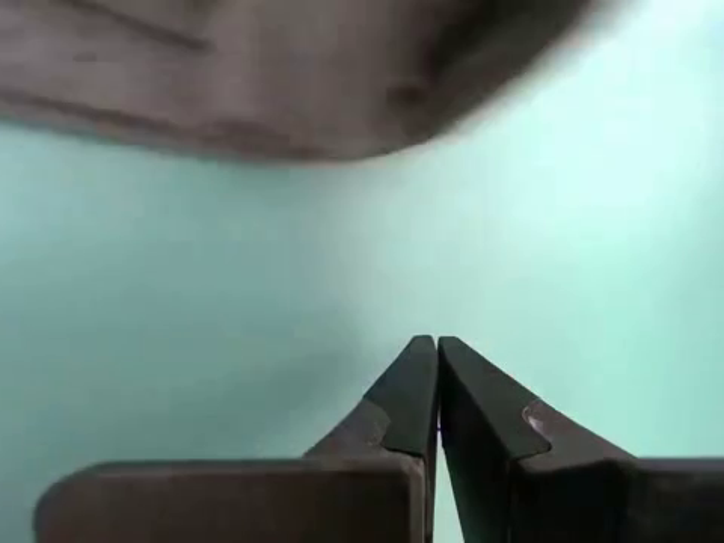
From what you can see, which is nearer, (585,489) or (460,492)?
(585,489)

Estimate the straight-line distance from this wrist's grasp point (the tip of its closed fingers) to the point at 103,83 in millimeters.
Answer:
96

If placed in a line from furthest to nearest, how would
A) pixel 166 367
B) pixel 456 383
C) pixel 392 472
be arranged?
pixel 166 367, pixel 456 383, pixel 392 472

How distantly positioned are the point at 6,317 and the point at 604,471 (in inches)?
4.37

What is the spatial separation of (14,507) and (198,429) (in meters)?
0.04

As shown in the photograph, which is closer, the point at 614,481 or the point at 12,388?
the point at 614,481

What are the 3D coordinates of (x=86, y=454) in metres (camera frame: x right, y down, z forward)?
(-0.059, 0.040, 0.108)

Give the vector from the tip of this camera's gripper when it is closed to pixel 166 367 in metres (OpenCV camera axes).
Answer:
(-0.062, 0.003, 0.009)

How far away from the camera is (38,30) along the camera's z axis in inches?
4.11

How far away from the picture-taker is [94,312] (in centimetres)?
11.0

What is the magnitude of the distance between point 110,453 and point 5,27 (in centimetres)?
9.1

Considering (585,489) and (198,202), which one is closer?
(585,489)

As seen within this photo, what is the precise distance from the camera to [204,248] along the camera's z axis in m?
0.12

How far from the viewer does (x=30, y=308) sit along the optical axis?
10.4 centimetres

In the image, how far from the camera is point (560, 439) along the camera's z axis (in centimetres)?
6.1

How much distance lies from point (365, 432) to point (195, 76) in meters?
0.10

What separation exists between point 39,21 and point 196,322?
0.233ft

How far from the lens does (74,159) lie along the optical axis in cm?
11.0

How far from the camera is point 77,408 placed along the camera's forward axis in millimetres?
107

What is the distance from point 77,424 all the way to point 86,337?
0.061 feet

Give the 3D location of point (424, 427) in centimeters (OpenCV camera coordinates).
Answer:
(0.9, 2.1, 6.6)

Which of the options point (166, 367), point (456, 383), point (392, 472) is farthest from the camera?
point (166, 367)

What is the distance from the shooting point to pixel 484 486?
69 millimetres

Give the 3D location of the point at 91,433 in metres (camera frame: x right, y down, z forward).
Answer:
(-0.058, 0.035, 0.108)

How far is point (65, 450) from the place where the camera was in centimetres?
10.5
